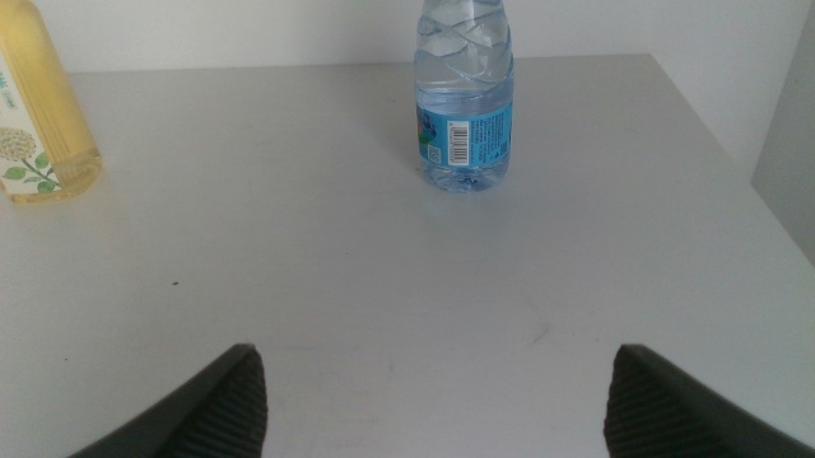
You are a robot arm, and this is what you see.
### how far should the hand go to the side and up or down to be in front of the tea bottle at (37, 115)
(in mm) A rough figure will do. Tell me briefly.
Roughly 261 millimeters left and 10 millimeters up.

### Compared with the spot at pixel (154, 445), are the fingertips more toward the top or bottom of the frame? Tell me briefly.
The fingertips are closer to the top edge than the spot at pixel (154, 445).

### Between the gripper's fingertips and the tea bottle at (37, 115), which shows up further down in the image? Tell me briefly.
In the image, the gripper's fingertips appear further down.

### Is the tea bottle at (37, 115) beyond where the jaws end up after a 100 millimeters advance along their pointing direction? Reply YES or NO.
YES.

